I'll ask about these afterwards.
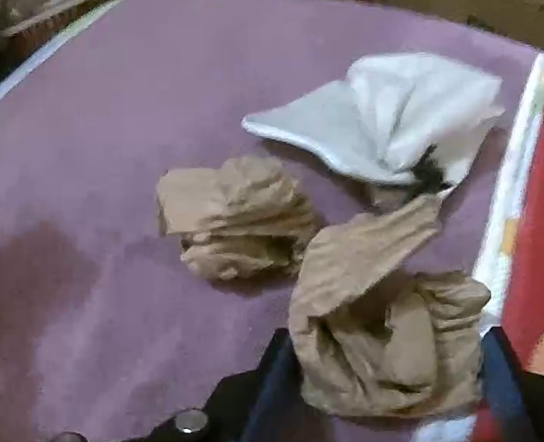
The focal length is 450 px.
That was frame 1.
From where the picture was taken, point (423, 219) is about 10.6 cm away.
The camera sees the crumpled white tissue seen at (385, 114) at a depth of 15.6 cm.
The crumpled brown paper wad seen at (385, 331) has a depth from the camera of 11.0 cm.
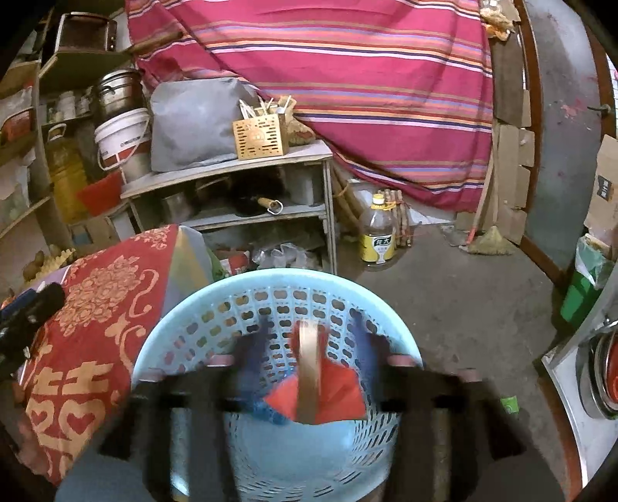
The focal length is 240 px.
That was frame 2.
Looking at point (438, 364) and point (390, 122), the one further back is point (390, 122).
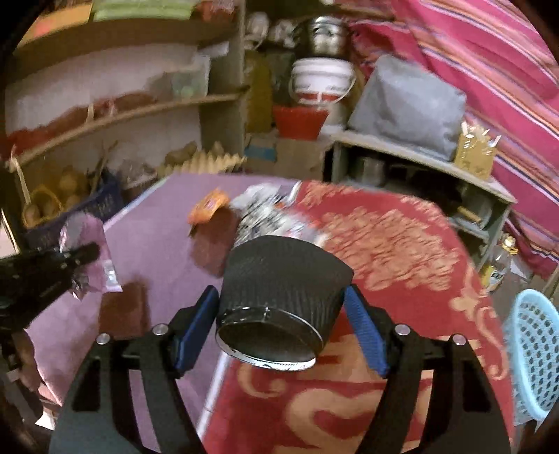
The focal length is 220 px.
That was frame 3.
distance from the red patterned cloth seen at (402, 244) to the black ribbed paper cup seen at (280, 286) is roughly 27.5 cm
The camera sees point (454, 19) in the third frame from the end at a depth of 51.4 cm.
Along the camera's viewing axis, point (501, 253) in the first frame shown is 14.1 cm out.
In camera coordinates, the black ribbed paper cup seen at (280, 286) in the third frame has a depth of 10.2 cm.
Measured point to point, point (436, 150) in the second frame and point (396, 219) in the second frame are 42.5 cm apart.
